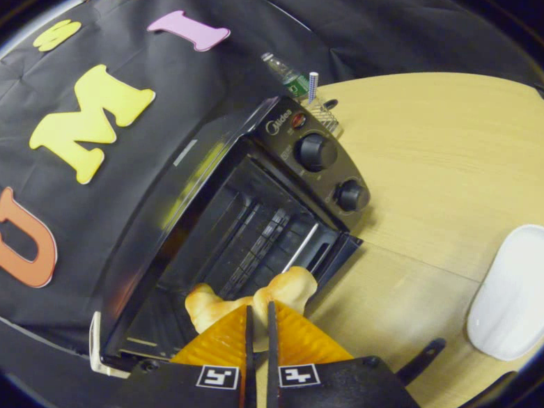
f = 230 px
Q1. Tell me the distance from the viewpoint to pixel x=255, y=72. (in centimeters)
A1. 65.1

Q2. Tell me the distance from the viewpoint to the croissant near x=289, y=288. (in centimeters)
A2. 13.6

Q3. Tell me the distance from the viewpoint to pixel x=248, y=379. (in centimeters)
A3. 5.8

